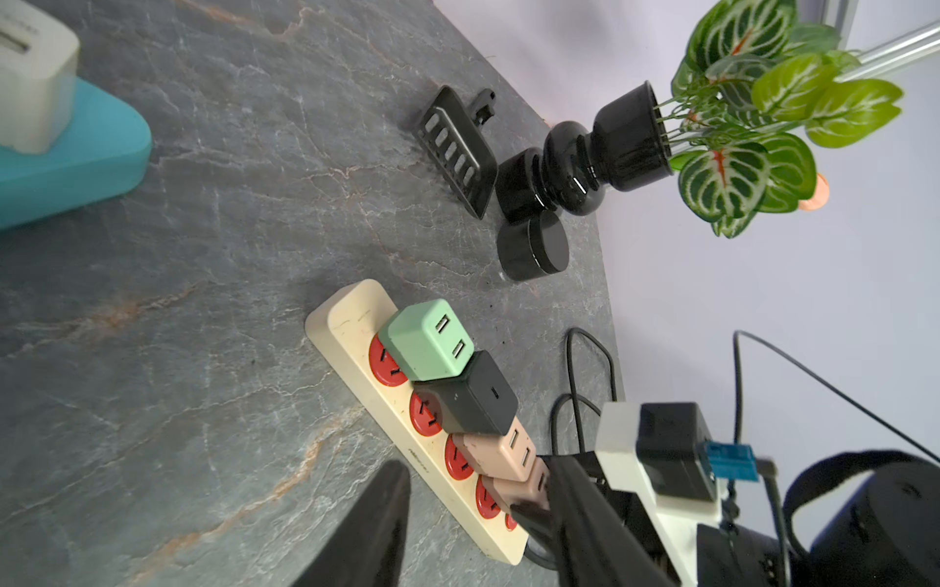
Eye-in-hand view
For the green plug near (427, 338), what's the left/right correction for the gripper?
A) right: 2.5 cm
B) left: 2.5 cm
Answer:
B) left: 2.5 cm
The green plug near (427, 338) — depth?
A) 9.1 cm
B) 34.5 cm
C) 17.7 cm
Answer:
C) 17.7 cm
